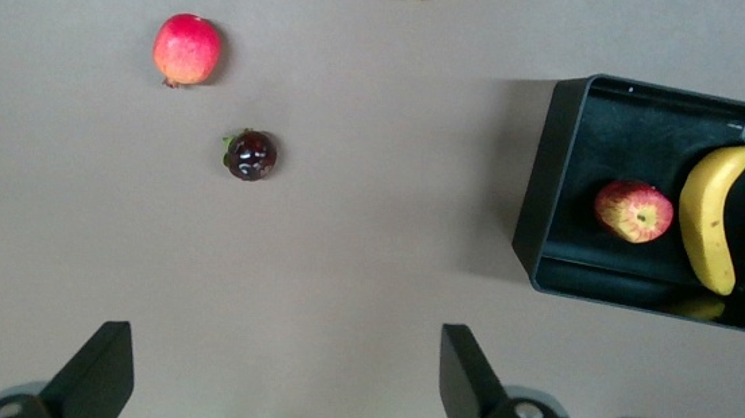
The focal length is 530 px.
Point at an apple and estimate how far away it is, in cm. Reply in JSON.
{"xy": [635, 212], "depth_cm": 58.6}
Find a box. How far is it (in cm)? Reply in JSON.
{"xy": [547, 209], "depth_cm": 56.2}
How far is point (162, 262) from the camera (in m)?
0.698
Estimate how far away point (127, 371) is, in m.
0.149
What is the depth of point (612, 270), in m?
0.668
